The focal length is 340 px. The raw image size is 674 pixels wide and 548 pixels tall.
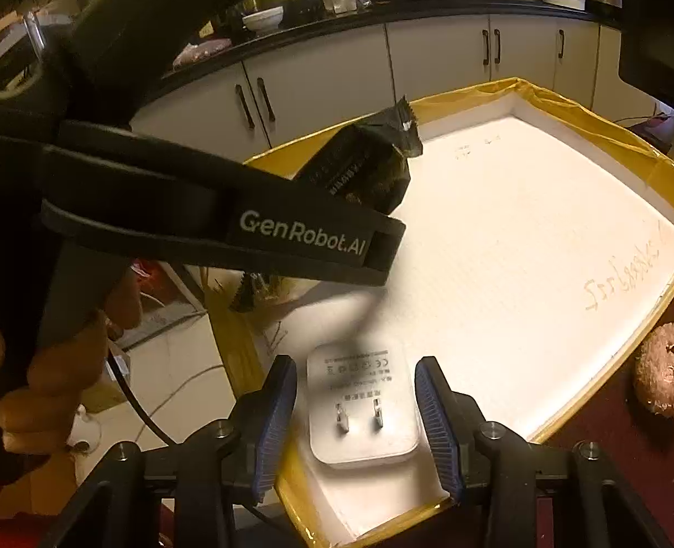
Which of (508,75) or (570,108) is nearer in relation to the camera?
(570,108)

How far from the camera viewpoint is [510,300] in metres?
0.162

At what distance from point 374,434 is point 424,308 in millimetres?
75

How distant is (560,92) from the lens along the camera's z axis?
1059mm

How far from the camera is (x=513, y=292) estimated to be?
165mm

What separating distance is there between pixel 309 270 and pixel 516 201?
0.182 metres

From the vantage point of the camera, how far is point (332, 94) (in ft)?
2.516

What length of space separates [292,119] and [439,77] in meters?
0.458

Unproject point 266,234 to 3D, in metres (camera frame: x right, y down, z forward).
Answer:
(-0.015, -0.008, 0.071)

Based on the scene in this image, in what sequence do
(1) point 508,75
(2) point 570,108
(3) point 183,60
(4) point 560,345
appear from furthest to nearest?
(1) point 508,75 > (3) point 183,60 > (2) point 570,108 > (4) point 560,345

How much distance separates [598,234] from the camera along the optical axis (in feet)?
0.572

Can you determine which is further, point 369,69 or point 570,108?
point 369,69

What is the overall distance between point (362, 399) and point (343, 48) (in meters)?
0.831

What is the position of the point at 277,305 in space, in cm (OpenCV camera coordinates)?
(-3.1, 1.6, 17.6)

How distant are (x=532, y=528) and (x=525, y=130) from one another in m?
0.305

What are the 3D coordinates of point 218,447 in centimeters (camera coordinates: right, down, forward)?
(-3.0, 4.2, 7.2)

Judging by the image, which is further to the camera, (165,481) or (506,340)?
(506,340)

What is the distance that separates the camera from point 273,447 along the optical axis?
8.5cm

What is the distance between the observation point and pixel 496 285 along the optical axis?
170 millimetres

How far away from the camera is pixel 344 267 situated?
0.091m

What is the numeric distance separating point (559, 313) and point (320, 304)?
0.421ft

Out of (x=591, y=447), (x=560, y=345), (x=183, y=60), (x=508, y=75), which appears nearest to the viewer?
(x=591, y=447)

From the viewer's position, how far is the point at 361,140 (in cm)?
10.4
